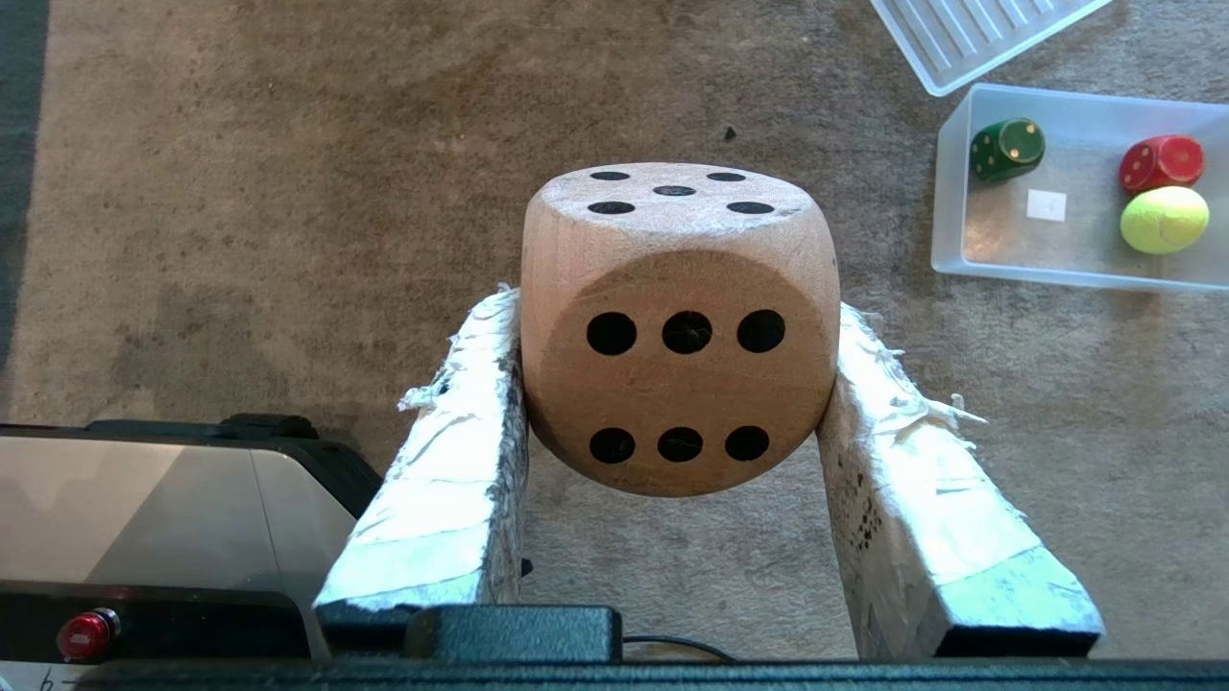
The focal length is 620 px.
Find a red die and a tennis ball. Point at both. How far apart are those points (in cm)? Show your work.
Red die: pixel (1163, 161), depth ≈ 62.2 cm
Tennis ball: pixel (1167, 212), depth ≈ 61.1 cm
Offset in the image plane ≈ 5.4 cm
Depth offset = 62.2 - 61.1 = 1.1 cm
Distance = sqrt(offset in the image plane^2 + depth offset^2) = sqrt(5.4^2 + 1.1^2) = 5.5 cm
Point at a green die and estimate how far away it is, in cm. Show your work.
Position in the image: (1009, 145)
Edges: (998, 123), (1014, 175)
Span in pixels = sqrt((1014 - 998)^2 + (175 - 123)^2) = 54 px
Actual span ≈ 5.5 cm
Depth = focal length * actual span / span in pixels = 620 * 5.5 / 54 = 63.1 cm
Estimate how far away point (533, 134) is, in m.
0.672
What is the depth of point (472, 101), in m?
0.675
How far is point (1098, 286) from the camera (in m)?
0.643
